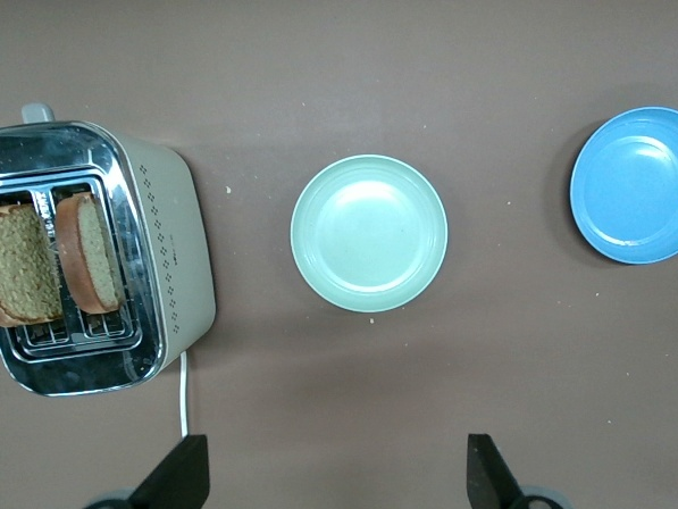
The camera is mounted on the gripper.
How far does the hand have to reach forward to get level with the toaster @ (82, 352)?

24.0 cm.

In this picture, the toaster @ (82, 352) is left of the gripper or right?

Left.

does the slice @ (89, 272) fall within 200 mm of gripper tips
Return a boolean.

False

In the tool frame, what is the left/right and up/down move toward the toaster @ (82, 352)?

25.5 cm left, 2.9 cm down.

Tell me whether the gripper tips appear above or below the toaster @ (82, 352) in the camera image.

Below.

